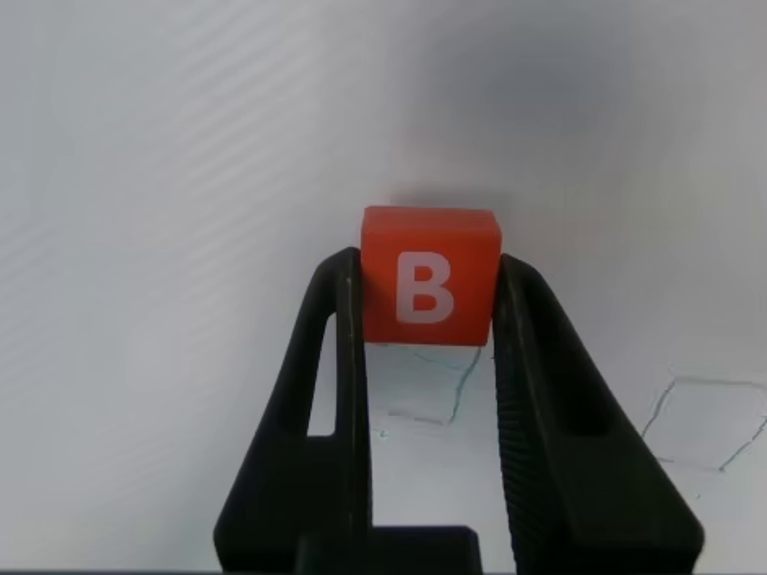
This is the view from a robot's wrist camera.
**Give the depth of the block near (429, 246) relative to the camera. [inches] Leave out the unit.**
4.4

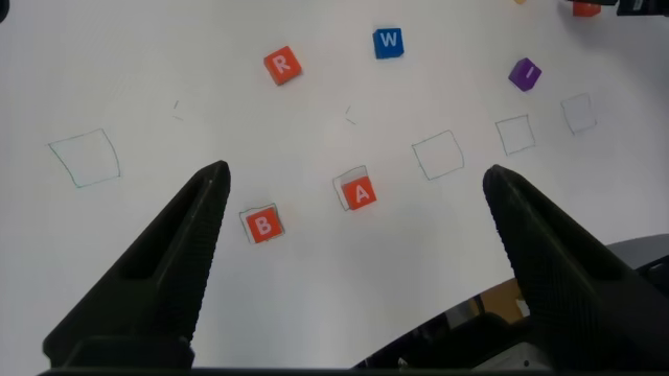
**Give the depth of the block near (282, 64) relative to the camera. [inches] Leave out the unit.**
14.1

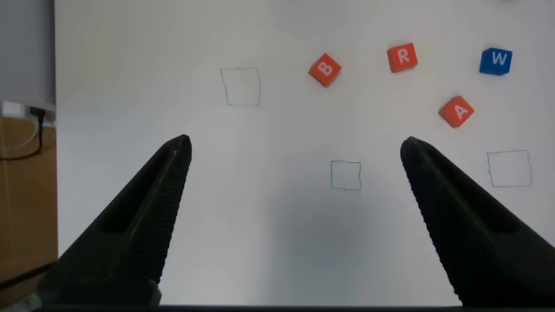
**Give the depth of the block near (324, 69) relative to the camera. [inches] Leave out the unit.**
14.1

